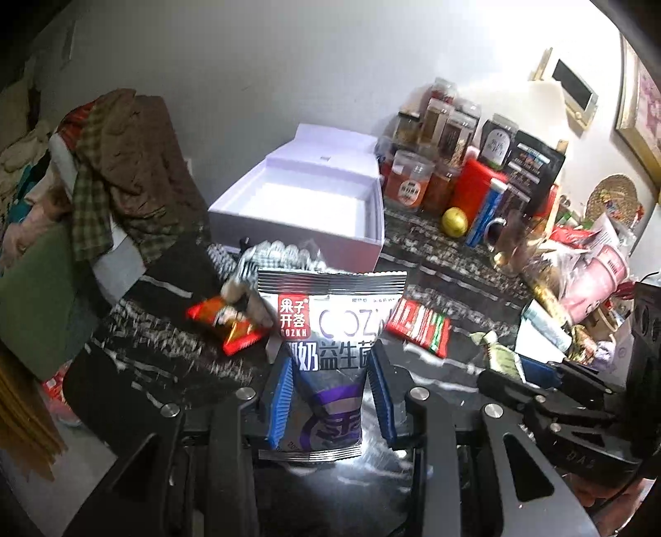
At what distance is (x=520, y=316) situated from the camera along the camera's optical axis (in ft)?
1.080

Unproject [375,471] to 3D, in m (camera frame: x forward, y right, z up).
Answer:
(0.162, 0.038, -0.158)

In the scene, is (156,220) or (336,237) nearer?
(336,237)

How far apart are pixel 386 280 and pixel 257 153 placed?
0.781m

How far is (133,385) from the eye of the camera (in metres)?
0.168

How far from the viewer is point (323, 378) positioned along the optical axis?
0.102 metres

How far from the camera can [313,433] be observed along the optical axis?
0.356 feet

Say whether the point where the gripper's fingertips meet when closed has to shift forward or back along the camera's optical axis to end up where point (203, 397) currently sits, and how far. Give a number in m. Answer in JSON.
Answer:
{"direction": "forward", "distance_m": 0.053}

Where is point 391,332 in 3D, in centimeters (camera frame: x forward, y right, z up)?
(27.0, 6.8, -5.8)

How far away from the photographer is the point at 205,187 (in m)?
0.858

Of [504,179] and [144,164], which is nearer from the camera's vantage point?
[504,179]

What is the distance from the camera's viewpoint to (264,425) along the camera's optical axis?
6.7 centimetres

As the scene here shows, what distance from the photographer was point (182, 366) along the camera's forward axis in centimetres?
19.8

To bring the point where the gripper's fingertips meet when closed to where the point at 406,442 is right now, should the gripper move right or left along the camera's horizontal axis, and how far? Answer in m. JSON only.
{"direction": "right", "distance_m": 0.024}

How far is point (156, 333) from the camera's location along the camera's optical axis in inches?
8.41

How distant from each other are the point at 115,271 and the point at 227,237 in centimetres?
52.2

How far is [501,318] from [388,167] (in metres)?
0.403

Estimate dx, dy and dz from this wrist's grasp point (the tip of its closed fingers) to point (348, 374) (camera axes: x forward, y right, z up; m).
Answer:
(-0.027, 0.008, -0.006)

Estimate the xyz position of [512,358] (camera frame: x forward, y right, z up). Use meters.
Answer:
(0.149, 0.138, -0.060)

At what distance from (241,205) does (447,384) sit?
15.07 inches

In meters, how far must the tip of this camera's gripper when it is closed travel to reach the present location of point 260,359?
0.119

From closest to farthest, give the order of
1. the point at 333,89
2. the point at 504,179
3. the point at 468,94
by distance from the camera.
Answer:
the point at 504,179
the point at 468,94
the point at 333,89

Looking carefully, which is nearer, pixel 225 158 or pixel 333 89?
pixel 333 89

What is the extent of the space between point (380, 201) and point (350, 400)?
1.076 feet

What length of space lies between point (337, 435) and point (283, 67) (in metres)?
0.807

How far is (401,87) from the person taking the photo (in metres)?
0.504

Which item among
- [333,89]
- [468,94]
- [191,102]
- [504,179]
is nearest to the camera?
[504,179]
